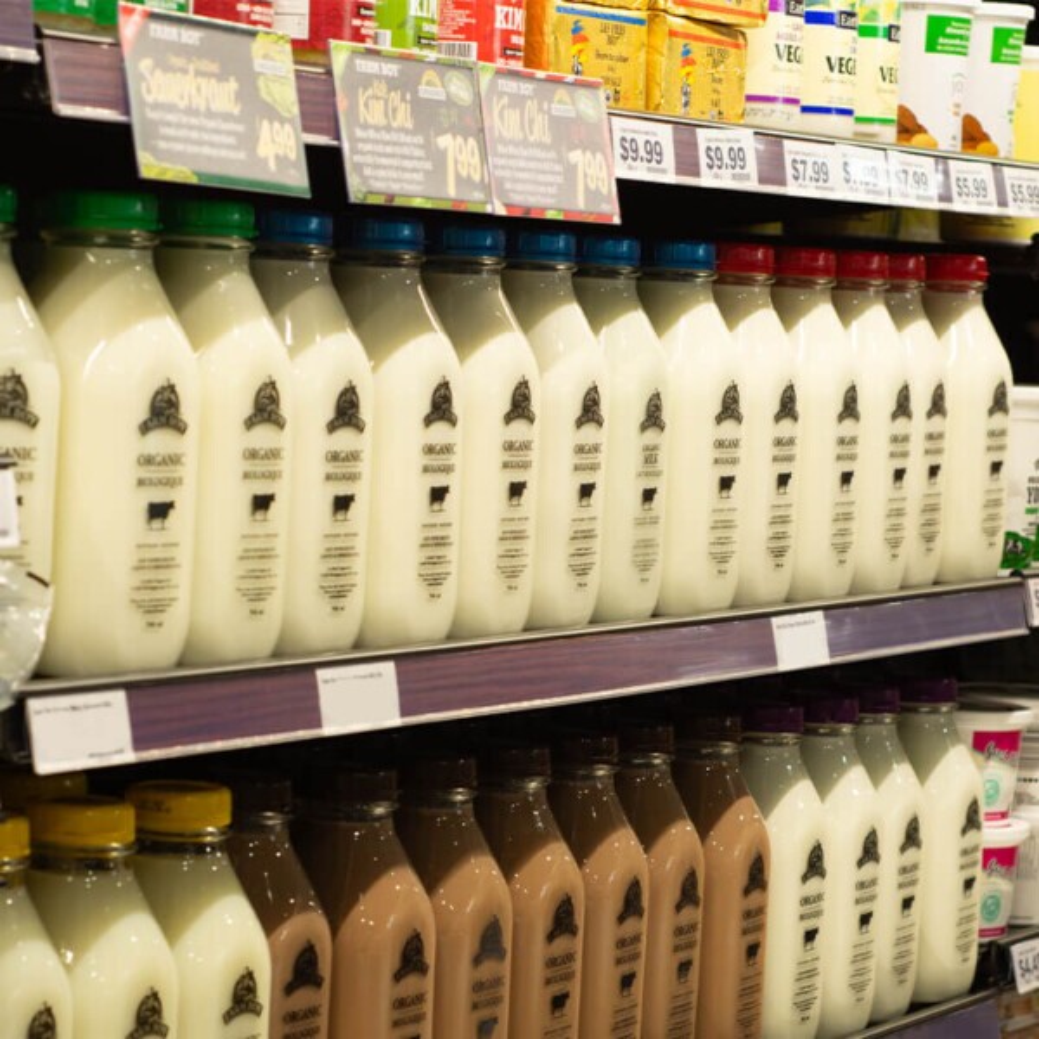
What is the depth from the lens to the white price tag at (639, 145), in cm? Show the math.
Opposite edges: (642, 119), (642, 180)
Real size across the view ≈ 3.5 cm
Size in the image = 180 - 119 = 61 px
Focal length ≈ 2640 px
Distance from the camera = focal length * real size / size in the image = 2640 * 3.5 / 61 = 151.5 cm
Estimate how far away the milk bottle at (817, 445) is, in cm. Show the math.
Opposite edges: (810, 248), (830, 598)
Real size across the view ≈ 22.7 cm
Size in the image = sqrt((830 - 810)^2 + (598 - 248)^2) = 351 px
Distance from the camera = focal length * real size / size in the image = 2640 * 22.7 / 351 = 170.7 cm
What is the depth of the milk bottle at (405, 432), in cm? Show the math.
Opposite edges: (383, 217), (413, 645)
Real size across the view ≈ 22.8 cm
Size in the image = sqrt((413 - 383)^2 + (645 - 217)^2) = 429 px
Distance from the camera = focal length * real size / size in the image = 2640 * 22.8 / 429 = 140.3 cm
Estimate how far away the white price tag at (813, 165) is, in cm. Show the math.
Opposite edges: (784, 169), (842, 169)
Real size across the view ≈ 3.6 cm
Size in the image = 842 - 784 = 58 px
Distance from the camera = focal length * real size / size in the image = 2640 * 3.6 / 58 = 163.9 cm
